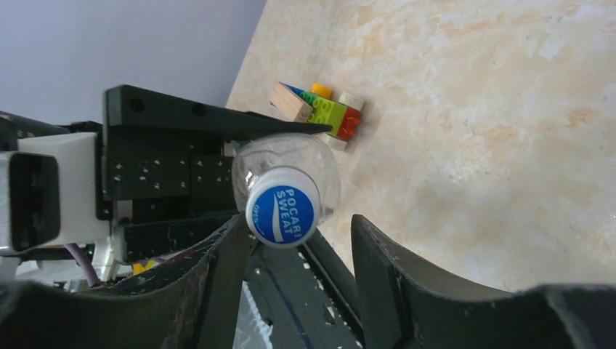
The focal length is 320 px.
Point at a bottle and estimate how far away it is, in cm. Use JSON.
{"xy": [285, 174], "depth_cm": 12.7}
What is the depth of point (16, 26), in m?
0.515
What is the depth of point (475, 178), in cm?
24.0
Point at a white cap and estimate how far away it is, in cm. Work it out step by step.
Location: (283, 212)
Opposite edges: (282, 167), (282, 247)
Apparent span = 247 - 167 = 80 px
Actual span: about 3.3 cm
Depth = focal length * actual span / apparent span = 320 * 3.3 / 80 = 13.2 cm
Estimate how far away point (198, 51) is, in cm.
66.3
